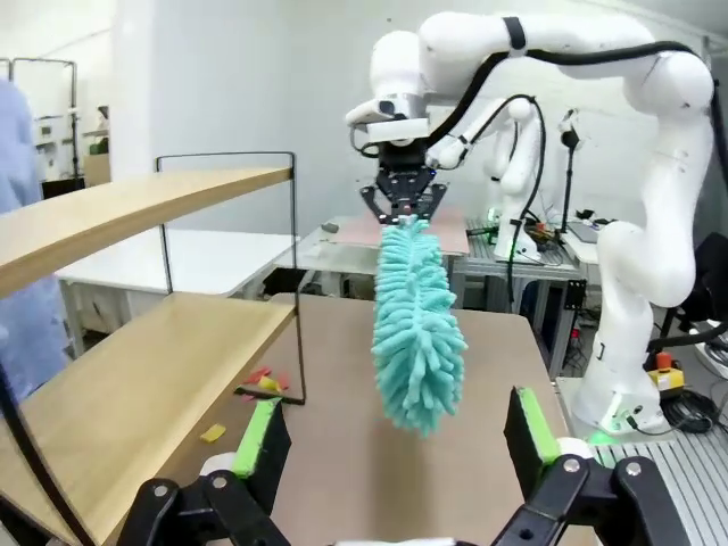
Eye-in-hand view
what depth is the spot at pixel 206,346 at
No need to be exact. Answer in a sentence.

The spot at pixel 206,346 sits about 0.4 m away.

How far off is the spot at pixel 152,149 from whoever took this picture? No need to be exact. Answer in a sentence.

I'd estimate 1.6 m.

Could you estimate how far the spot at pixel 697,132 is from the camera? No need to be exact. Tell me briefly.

Approximately 0.5 m.

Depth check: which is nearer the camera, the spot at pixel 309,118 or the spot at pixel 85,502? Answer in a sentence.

The spot at pixel 85,502 is closer to the camera.

